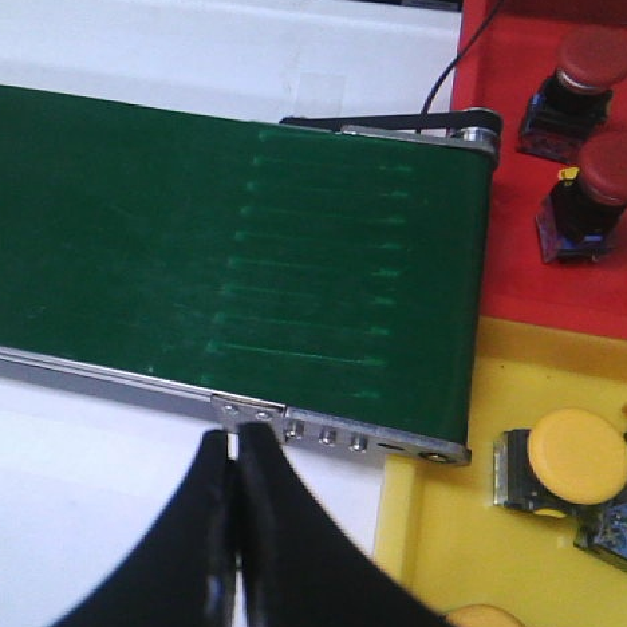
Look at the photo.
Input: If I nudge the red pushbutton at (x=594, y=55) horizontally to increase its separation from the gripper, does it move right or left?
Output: Right
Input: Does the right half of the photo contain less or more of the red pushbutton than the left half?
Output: More
